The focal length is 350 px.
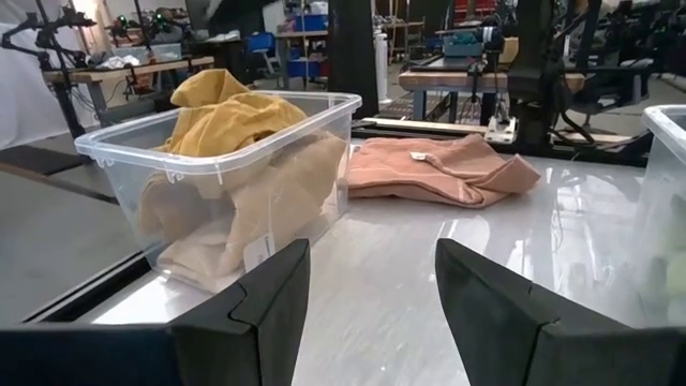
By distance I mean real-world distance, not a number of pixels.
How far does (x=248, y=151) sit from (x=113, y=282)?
0.231 metres

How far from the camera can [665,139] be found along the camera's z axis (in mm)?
238

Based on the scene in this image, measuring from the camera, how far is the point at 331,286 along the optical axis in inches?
13.46

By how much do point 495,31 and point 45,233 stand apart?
2.958m

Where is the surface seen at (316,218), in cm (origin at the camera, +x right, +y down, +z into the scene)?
(-3.3, 2.5, 40.6)

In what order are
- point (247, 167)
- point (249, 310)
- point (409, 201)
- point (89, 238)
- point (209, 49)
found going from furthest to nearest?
point (209, 49) > point (89, 238) > point (409, 201) > point (247, 167) > point (249, 310)

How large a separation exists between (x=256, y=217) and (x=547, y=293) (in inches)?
10.50

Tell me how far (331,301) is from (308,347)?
0.054 meters

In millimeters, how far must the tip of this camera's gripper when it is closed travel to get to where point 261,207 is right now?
215

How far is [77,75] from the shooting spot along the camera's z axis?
3022 mm

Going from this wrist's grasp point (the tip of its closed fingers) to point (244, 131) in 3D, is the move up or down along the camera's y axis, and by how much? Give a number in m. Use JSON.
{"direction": "up", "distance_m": 0.077}

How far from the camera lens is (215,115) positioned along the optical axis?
0.999 ft

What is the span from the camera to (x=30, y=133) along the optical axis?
3.791m

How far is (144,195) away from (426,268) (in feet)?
0.897

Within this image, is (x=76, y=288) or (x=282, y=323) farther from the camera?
(x=76, y=288)

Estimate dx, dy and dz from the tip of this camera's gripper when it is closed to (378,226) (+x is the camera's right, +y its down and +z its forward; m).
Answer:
(0.032, 0.019, 0.328)

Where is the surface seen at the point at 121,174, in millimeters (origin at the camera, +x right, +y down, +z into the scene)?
(-190, -19, 293)

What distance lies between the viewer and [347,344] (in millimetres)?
278

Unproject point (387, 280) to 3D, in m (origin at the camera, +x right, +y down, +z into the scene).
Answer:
(0.042, 0.083, 0.345)

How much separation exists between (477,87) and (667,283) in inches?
62.08

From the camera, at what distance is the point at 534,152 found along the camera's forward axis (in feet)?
2.002

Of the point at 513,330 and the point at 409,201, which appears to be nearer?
the point at 513,330

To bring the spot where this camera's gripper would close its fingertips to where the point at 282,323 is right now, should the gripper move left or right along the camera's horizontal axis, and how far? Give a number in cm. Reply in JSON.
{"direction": "left", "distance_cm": 2.3}

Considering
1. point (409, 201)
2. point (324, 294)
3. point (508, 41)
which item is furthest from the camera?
point (508, 41)

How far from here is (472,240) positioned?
1.307 ft

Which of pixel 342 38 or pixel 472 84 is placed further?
pixel 342 38

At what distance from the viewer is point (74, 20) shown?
3.131 meters
